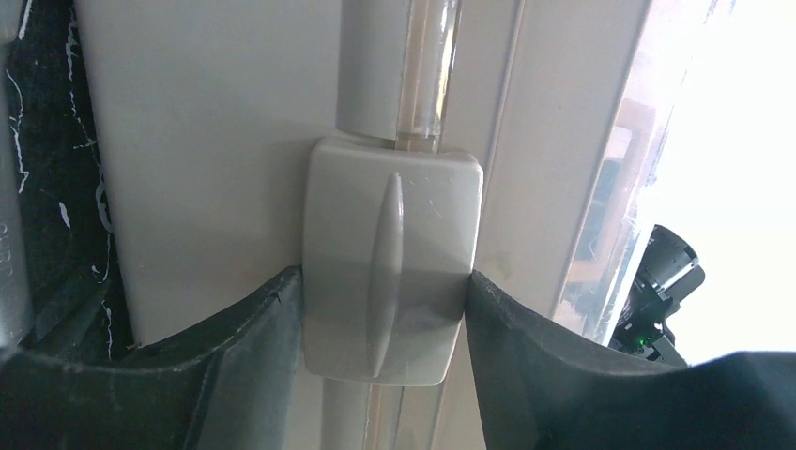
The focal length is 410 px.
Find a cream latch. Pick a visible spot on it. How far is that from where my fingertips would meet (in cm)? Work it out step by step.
Where the fingertips would meet: pixel (384, 277), depth ≈ 14.9 cm
Cream latch: pixel (389, 216), depth ≈ 12.7 cm
Forward = object depth - fingertip depth = 12.7 - 14.9 = -2.2 cm
Right of the fingertips ≈ 0.2 cm
Down from the fingertips ≈ -2.2 cm
Total distance = √(forward² + right² + down²) = √((-2.2)² + 0.2² + (-2.2)²) = 3.1 cm
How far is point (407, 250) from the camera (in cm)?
13.1
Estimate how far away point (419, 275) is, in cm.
13.4
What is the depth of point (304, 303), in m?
0.140
